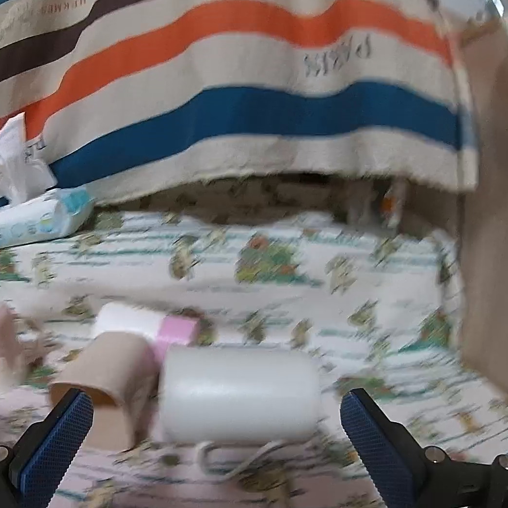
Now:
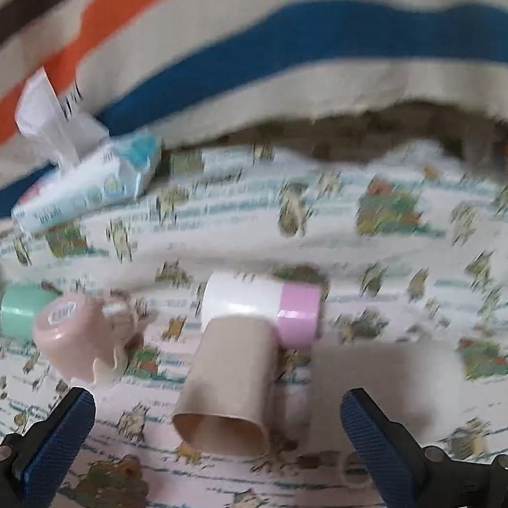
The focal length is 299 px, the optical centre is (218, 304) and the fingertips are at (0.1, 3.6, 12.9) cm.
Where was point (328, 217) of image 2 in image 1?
[212, 265]
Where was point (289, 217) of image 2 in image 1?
[179, 263]
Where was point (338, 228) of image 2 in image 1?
[220, 274]
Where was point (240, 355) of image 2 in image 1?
[113, 354]
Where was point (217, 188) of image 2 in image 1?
[125, 236]
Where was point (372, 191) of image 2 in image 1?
[252, 245]
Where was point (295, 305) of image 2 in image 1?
[172, 331]
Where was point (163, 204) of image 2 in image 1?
[81, 244]
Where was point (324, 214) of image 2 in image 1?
[208, 262]
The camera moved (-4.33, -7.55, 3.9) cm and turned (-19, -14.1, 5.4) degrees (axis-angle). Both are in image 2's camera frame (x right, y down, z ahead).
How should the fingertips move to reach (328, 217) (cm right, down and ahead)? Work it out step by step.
In image 1: (212, 265)
Lens distortion: too large to triangulate
Depth by eye ≈ 27.4 cm
Right of the camera ≈ 11.0 cm
Down from the camera ≈ -8.6 cm
Offset = (right, down, depth) - fingertips = (11.0, -8.6, 27.4) - (0.1, 3.6, 12.9) = (10.9, -12.2, 14.5) cm
Between the fingers? no
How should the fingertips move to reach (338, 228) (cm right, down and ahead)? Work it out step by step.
In image 1: (220, 274)
Lens distortion: too large to triangulate
Depth by eye ≈ 27.7 cm
Right of the camera ≈ 12.2 cm
Down from the camera ≈ -7.7 cm
Offset = (right, down, depth) - fingertips = (12.2, -7.7, 27.7) - (0.1, 3.6, 12.9) = (12.1, -11.3, 14.8) cm
Between the fingers? no
